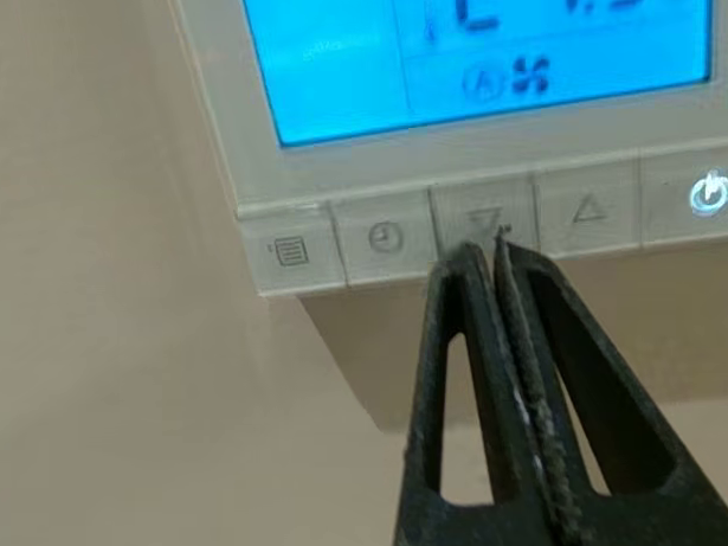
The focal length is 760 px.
Depth-wise, the spot at [149, 443] exceeds the spot at [540, 133] by 48 mm.
Depth-wise, the spot at [333, 322] exceeds the lit power key near [709, 193] by 32 mm.
Between the buttons near [390, 236] and the spot at [90, 402], the one closer to the camera is the buttons near [390, 236].
From where the picture was taken, the down-arrow key near [483, 220] is about 114 mm away.
The camera is separated from the spot at [201, 36] by 107 mm.
By my estimate, the spot at [26, 261] is 142 mm from the camera.
